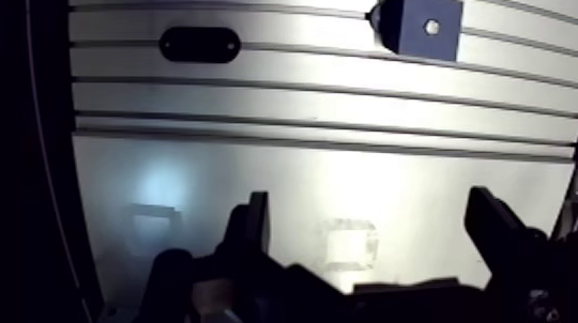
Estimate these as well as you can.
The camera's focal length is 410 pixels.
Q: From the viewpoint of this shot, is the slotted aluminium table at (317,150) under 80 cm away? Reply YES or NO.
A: YES.
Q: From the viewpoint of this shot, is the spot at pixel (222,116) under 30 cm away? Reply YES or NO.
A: NO.
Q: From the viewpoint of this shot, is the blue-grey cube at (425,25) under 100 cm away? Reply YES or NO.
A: YES.
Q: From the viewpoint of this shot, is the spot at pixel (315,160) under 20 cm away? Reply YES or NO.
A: NO.
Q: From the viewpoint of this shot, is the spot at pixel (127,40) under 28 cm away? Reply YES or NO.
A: NO.
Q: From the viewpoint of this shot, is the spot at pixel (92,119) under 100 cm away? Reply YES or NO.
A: YES.
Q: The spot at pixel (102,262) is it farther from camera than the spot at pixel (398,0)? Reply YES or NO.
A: YES.
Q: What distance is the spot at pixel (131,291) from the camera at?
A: Around 64.5 cm.
